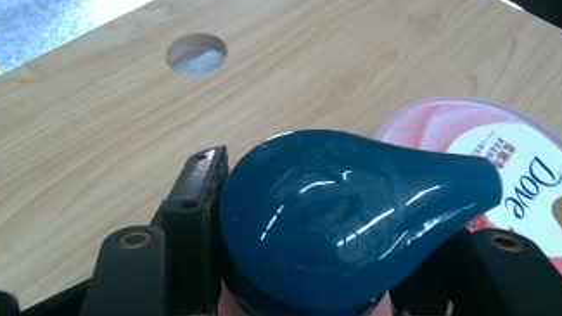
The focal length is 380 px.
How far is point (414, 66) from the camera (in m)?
0.295
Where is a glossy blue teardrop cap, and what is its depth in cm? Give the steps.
Location: (343, 204)
Opposite edges: (222, 201), (442, 242)
Apparent size = √((442 − 222)² + (242 − 201)²) = 224 px
True size ≈ 4.4 cm
Distance from the camera = focal length × true size / apparent size = 380 × 4.4 / 224 = 7.5 cm
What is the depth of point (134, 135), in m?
0.262
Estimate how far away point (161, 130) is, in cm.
26.4
